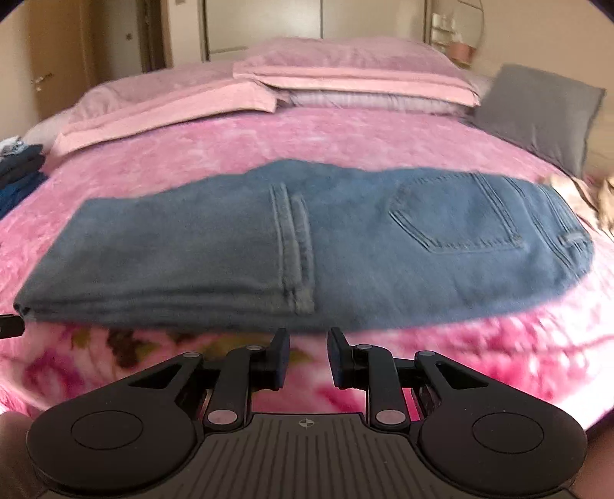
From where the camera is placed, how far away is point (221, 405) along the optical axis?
0.202 feet

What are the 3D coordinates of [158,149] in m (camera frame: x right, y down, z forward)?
(-0.347, -0.273, 0.563)

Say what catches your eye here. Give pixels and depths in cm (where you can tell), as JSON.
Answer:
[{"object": "folded jeans", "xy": [291, 245], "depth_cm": 24.5}, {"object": "grey cushion", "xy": [537, 111]}]

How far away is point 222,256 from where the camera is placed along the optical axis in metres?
0.234

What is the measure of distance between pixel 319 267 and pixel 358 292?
3.8cm

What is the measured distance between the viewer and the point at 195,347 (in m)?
0.179

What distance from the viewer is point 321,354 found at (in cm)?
17.2

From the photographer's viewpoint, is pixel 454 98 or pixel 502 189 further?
pixel 454 98

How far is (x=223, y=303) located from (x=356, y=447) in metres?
0.168

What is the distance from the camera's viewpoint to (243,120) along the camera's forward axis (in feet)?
2.216

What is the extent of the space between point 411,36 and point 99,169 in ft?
7.070

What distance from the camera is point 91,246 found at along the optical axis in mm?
251

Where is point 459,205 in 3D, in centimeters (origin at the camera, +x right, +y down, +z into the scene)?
(15.6, -6.3, 26.3)

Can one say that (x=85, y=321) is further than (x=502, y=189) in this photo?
No

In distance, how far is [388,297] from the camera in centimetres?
20.2

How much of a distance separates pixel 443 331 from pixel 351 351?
0.386 ft

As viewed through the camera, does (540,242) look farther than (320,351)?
Yes

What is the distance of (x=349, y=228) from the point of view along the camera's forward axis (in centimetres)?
25.9
